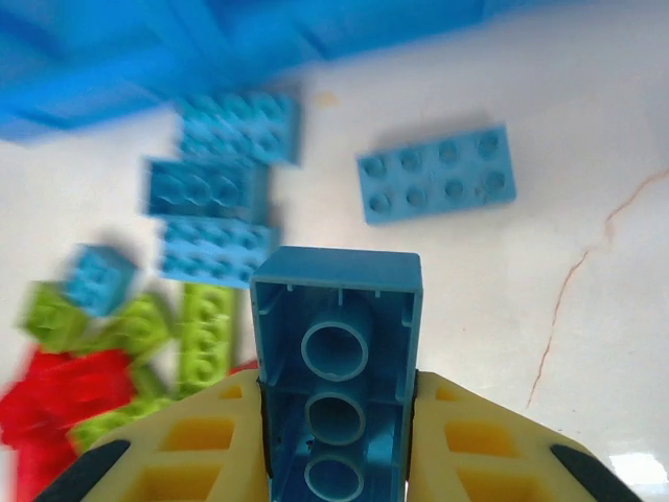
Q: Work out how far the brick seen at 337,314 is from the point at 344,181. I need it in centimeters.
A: ~13.5 cm
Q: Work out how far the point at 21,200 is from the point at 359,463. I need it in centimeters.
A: ~30.0 cm
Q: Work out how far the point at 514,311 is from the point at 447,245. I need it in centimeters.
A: ~4.1 cm
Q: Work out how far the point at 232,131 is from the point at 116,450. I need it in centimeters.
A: ~17.0 cm
